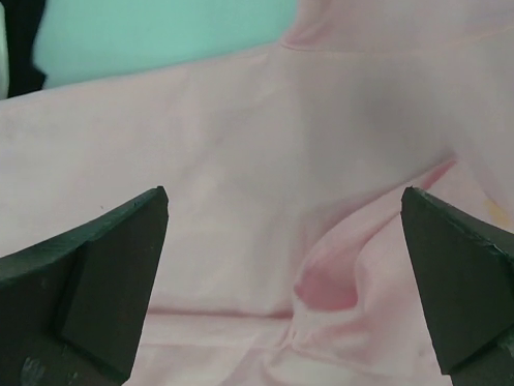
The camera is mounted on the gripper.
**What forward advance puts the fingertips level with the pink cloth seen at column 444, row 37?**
Approx. 13.7 centimetres.

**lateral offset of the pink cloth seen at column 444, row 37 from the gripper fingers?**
Right 10.4 centimetres.

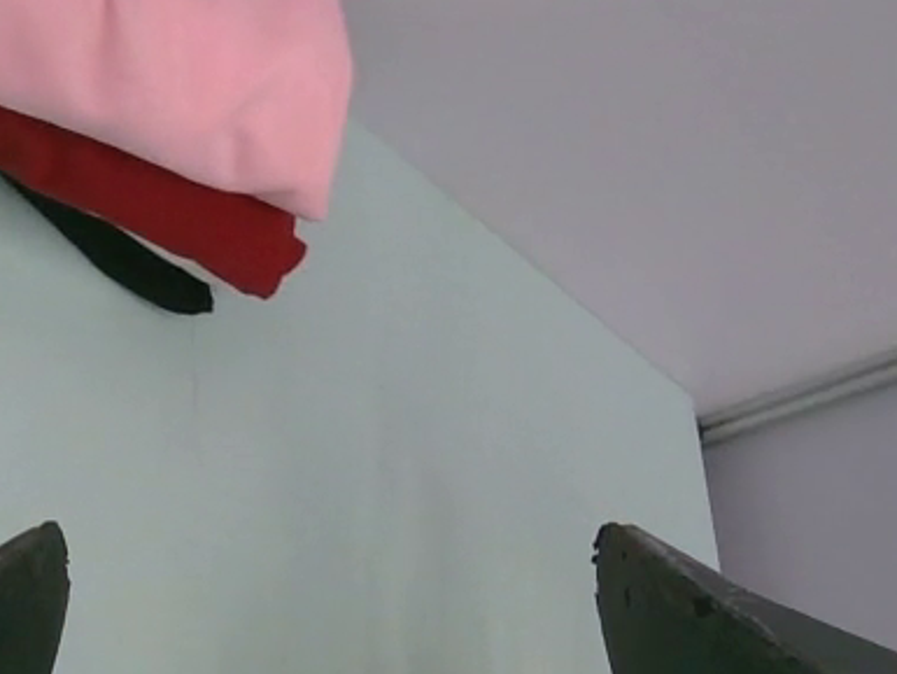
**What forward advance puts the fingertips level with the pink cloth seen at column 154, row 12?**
Approx. 27.0 centimetres.

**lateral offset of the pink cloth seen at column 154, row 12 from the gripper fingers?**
Left 6.8 centimetres.

